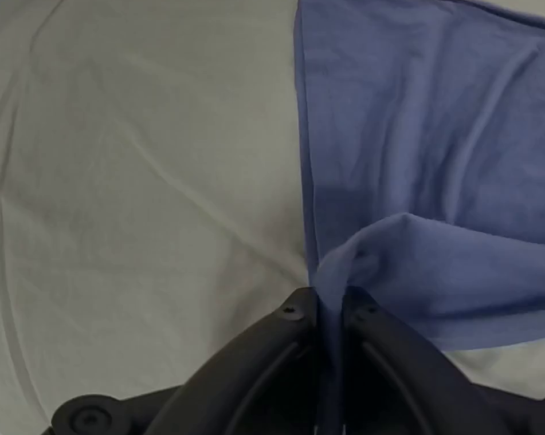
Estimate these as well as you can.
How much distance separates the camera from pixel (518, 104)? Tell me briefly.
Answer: 22 centimetres, roughly.
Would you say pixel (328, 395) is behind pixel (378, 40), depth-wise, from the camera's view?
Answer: no
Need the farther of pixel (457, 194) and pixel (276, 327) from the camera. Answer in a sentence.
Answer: The more distant is pixel (457, 194).
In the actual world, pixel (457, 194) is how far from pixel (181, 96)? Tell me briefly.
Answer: Somewhere around 24 centimetres.
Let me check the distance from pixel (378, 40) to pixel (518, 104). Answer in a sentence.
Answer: My estimate is 15 centimetres.
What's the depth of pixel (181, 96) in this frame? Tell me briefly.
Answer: Estimated at 27 centimetres.
